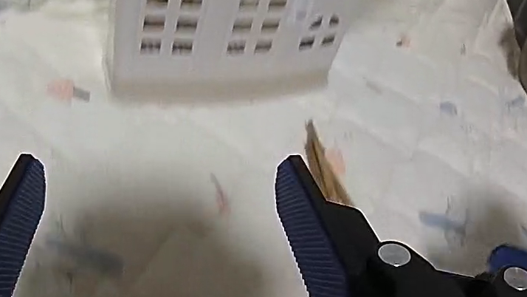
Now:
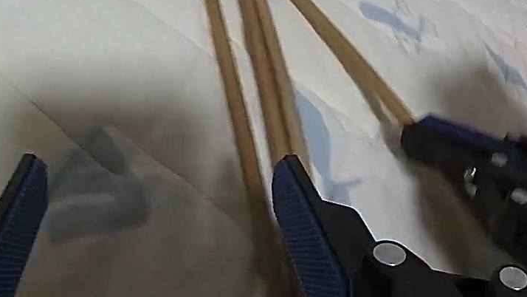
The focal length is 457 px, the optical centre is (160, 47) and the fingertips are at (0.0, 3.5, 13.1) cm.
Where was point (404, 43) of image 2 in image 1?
[452, 241]
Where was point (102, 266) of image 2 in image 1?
out of view
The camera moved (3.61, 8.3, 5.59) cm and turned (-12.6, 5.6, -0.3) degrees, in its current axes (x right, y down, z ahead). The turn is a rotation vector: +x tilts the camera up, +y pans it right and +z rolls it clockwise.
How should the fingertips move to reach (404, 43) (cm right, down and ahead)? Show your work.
Match in image 1: (452, 241)
Lens distortion: too large to triangulate
Depth: about 24.6 cm
Right of the camera: about 14.6 cm
Down from the camera: about -0.2 cm
Offset = (right, down, depth) - fingertips = (14.6, -0.2, 24.6) - (0.0, 3.5, 13.1) = (14.6, -3.7, 11.5) cm
Would closing now pinch that exact spot? no
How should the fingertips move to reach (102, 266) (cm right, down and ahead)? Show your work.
Match in image 1: out of view, so can't triangulate
Depth: about 13.9 cm
Right of the camera: about -2.0 cm
Down from the camera: about 7.3 cm
Offset = (right, down, depth) - fingertips = (-2.0, 7.3, 13.9) - (0.0, 3.5, 13.1) = (-2.0, 3.8, 0.8) cm
Would closing now pinch that exact spot? no
